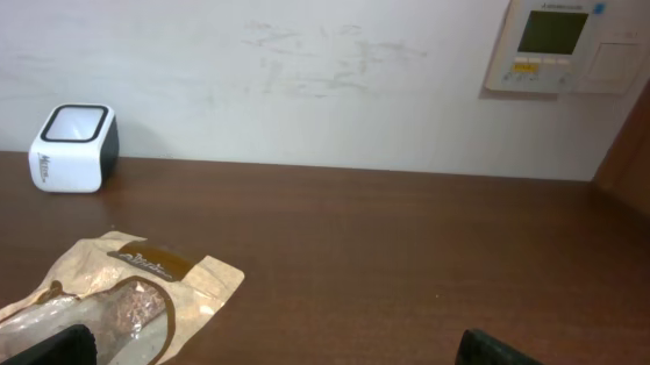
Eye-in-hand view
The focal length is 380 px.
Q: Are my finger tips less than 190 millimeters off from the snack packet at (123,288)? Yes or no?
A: No.
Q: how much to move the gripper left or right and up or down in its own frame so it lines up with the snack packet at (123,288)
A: Left by 123 millimeters and down by 115 millimeters.
